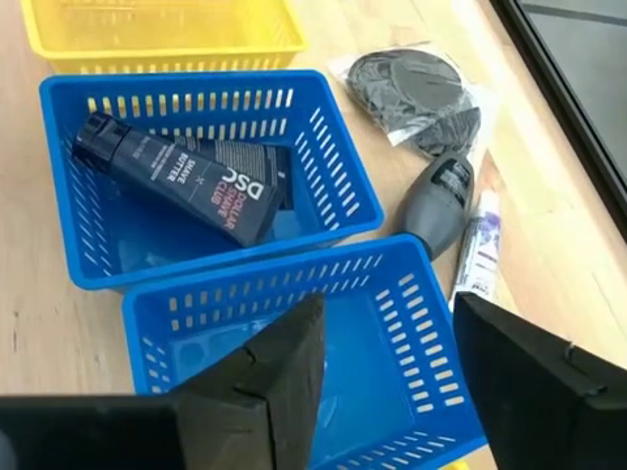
Specify the displacement of the fingertips to the dark bottle seen at (139, 157), resolved along the gripper's left-right, up-down and forward-back axes. Answer in centimetres. Number only. Positive means right and up and forward. (-11.3, 2.0, 11.2)
Side of the blue basket seen at (135, 242) with respect to the end effector: left or right? left
Measure the gap from the fingertips to the white tube. Answer in centimetres. Number only. 20.8
Along the approach direction, how far is the blue basket seen at (135, 242) past the fingertips? Answer in centimetres. Number only. 12.6
left or right to line up w/ the yellow tray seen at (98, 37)? left
To aim the TCP right at the yellow tray, is that up or down in the image? up
From the tips of the fingers, how far forward along the approach axis is the yellow tray? Answer in centimetres. Number only. 22.0
